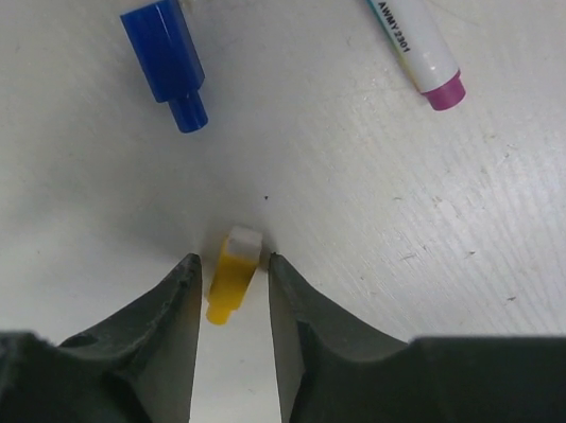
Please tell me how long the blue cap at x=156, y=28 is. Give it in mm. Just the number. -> 32
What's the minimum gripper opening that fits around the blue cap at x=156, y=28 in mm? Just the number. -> 14
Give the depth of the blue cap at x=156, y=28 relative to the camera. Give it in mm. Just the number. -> 99
